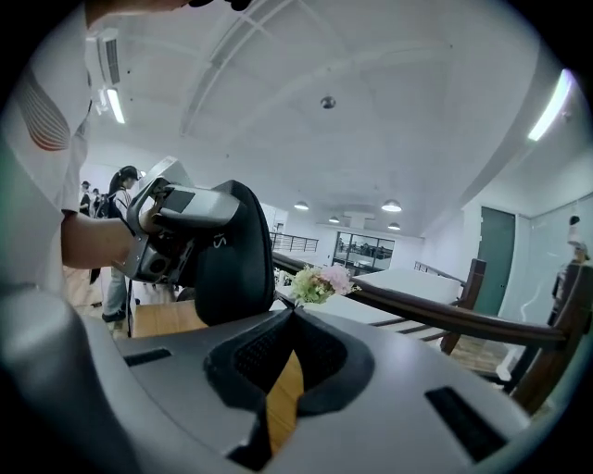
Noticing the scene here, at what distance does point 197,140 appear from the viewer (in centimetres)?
294.0

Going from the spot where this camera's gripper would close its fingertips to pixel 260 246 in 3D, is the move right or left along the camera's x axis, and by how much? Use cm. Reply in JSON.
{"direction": "left", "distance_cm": 2.1}

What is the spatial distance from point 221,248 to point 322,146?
380.4cm

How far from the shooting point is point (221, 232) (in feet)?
0.326

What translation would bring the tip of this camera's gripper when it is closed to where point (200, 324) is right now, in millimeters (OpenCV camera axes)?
(-375, 287, 348)

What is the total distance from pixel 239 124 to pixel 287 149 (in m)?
1.362

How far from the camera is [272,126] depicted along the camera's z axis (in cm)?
263.4

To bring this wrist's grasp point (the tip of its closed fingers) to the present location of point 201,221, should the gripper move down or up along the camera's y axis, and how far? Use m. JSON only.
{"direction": "up", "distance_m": 0.067}

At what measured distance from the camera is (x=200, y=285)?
0.097 m

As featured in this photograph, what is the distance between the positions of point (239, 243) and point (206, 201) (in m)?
0.040

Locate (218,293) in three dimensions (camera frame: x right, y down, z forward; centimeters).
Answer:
(-5.9, 4.1, 9.6)

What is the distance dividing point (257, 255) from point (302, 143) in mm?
3825

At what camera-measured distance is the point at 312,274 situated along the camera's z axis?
42.8cm

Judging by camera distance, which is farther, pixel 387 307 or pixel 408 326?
pixel 408 326

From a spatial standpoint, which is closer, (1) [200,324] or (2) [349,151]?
(1) [200,324]

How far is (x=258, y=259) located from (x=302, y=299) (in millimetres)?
400

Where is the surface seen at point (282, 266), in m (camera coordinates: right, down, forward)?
(-0.070, 0.140, 0.748)

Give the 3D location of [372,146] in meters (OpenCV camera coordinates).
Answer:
(1.739, -2.098, 2.562)

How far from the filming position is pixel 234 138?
120.95 inches

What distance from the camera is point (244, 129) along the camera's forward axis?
274.3cm

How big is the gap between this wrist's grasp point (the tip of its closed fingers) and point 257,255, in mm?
47

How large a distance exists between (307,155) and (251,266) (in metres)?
4.087

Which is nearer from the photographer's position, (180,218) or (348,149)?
(180,218)

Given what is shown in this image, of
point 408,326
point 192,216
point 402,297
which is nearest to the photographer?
point 192,216

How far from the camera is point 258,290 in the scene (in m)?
0.101

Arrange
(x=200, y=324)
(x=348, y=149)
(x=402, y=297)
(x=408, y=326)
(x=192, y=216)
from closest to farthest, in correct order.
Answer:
(x=192, y=216) → (x=402, y=297) → (x=200, y=324) → (x=408, y=326) → (x=348, y=149)

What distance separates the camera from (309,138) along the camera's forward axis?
284.9cm
